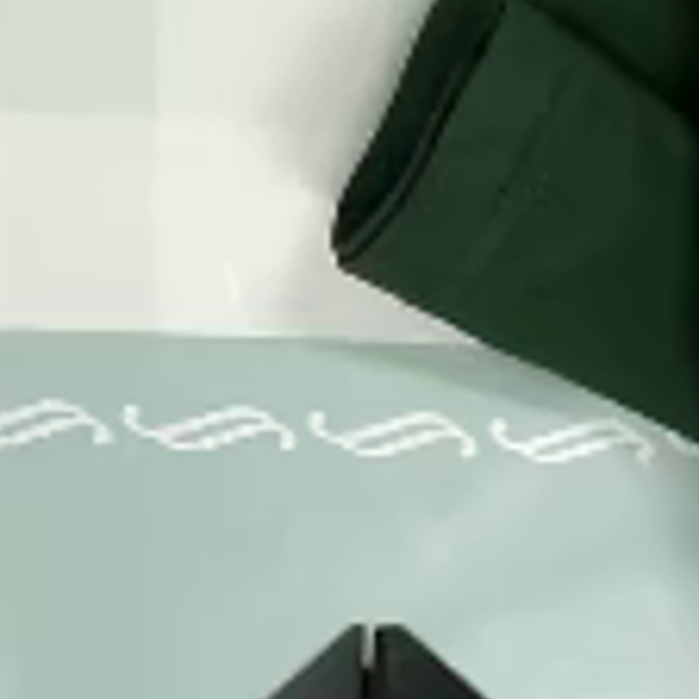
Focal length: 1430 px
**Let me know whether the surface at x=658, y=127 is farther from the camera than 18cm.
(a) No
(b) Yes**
b

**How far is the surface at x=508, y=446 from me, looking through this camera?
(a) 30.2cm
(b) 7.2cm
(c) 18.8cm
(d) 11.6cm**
a

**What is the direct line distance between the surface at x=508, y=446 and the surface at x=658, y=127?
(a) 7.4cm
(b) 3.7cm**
a

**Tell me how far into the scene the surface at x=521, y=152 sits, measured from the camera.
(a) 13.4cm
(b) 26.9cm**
b

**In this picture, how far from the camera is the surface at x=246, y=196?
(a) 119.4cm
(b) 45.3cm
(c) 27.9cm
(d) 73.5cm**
c

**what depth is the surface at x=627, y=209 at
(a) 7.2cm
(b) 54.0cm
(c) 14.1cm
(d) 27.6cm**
d

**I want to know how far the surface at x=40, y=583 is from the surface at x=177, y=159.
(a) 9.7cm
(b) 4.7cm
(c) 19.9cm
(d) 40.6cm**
a

